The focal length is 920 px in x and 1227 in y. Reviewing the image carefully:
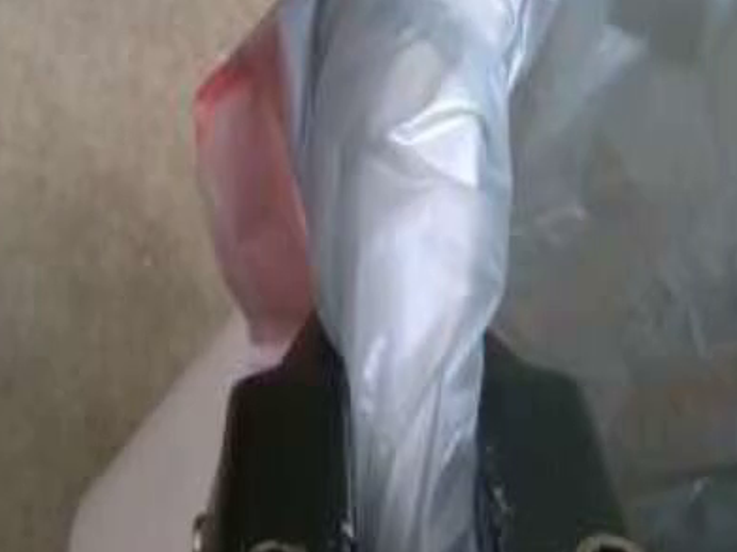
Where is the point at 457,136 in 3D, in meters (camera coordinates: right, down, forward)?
(0.011, -0.013, 0.114)

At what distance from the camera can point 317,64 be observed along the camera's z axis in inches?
5.12

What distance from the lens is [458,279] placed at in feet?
0.37

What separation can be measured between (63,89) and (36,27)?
0.03 metres

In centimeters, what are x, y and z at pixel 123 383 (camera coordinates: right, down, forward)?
(-10.9, 3.6, 40.0)

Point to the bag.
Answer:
(411, 417)

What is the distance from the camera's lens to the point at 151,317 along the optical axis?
16.48 inches

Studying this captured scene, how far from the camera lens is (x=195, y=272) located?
43.8 centimetres

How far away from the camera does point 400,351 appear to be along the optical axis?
0.11 m

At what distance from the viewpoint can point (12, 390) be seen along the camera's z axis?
0.37 m

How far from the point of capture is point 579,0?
0.475ft

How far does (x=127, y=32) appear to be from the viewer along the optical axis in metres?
0.45
